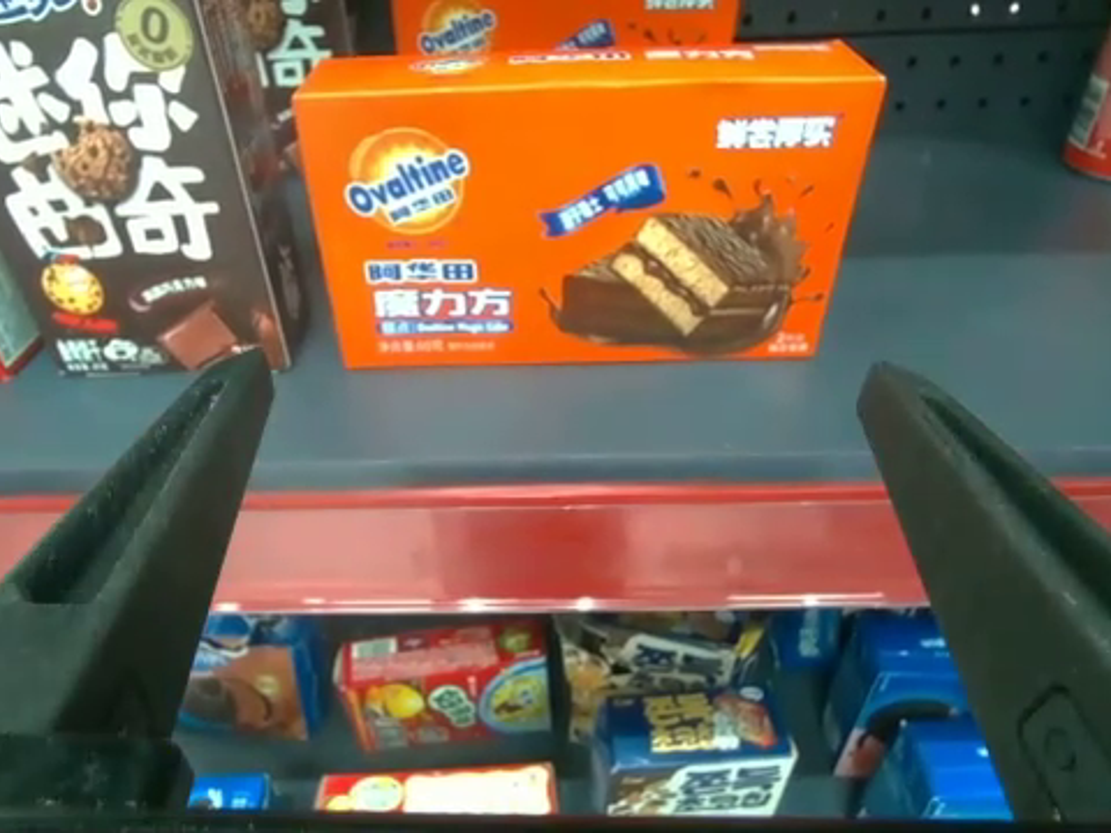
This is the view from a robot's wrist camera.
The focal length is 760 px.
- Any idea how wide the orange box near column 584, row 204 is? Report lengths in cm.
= 10.2
